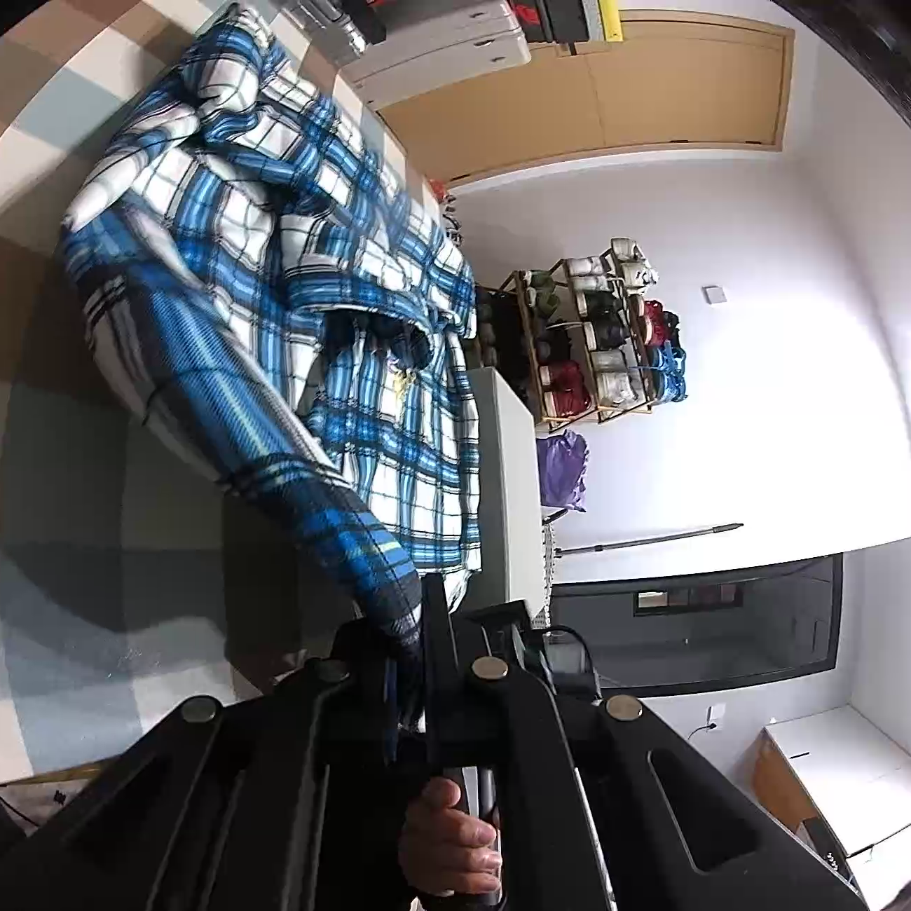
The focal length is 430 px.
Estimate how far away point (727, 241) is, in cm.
140.2
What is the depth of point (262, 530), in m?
0.262
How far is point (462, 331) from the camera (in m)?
0.566
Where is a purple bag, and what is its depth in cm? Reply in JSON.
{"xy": [563, 470], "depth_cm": 148.7}
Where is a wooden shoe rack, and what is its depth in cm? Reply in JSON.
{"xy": [586, 353], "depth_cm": 149.4}
